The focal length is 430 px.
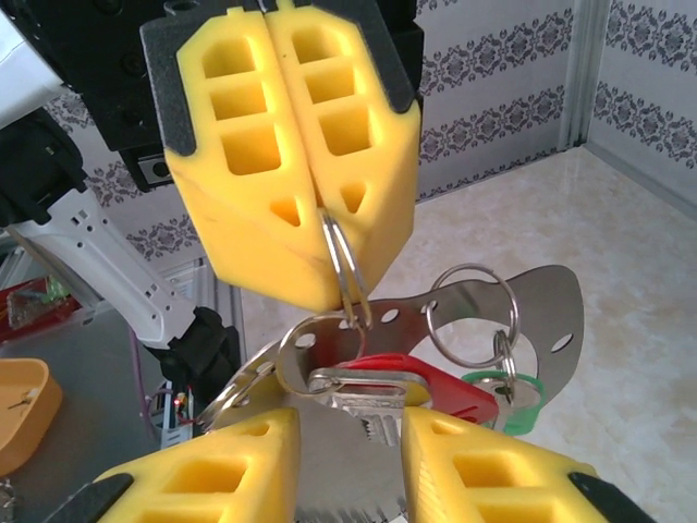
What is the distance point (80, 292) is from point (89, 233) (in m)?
0.472

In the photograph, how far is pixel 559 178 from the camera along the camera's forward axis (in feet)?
2.562

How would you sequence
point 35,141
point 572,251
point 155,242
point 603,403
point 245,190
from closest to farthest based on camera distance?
1. point 245,190
2. point 35,141
3. point 603,403
4. point 572,251
5. point 155,242

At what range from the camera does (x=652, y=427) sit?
0.452 meters

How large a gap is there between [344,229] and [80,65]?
0.285 feet

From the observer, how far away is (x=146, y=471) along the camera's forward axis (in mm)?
65

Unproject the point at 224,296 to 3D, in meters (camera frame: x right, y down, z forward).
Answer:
(-0.219, 0.054, 0.757)

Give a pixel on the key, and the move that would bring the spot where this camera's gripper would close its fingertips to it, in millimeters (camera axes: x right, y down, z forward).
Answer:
[364,385], offset (3, -8, 6)

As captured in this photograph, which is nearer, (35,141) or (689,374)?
(35,141)

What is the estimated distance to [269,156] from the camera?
0.281 ft

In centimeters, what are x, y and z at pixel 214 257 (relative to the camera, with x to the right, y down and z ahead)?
(-2.9, -0.2, 9.3)

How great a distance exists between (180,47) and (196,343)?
481 millimetres

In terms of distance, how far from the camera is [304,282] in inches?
3.17

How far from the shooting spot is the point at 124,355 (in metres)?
0.711

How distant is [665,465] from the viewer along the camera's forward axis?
425 mm

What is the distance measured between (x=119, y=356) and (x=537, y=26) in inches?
35.71

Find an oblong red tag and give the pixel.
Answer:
(441, 390)

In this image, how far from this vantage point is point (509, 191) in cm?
78.7

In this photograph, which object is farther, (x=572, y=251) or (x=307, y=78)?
(x=572, y=251)

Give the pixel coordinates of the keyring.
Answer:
(516, 316)
